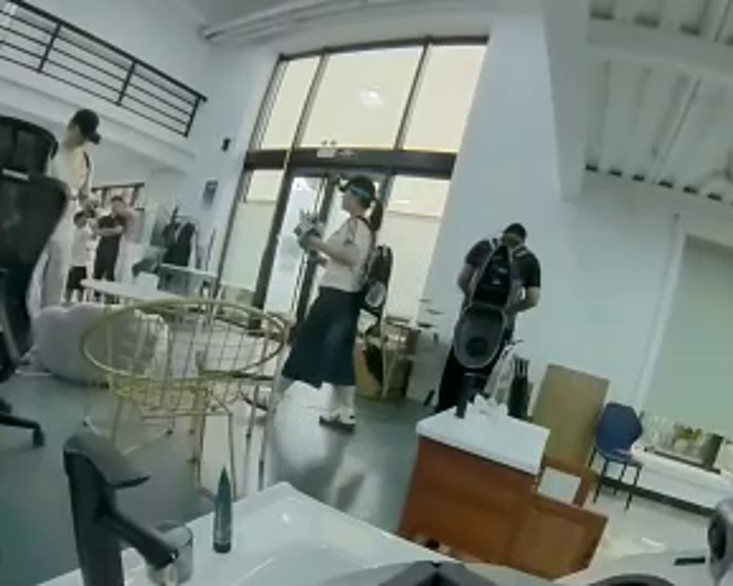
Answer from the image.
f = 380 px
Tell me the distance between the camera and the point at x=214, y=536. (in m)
roughly 0.39 m
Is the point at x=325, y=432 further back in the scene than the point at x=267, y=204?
nope
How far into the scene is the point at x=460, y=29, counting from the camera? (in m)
roughly 4.30 m
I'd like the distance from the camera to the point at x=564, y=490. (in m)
roughly 1.32 m
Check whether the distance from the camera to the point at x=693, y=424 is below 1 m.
nope
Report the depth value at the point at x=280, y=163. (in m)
roughly 5.33 m
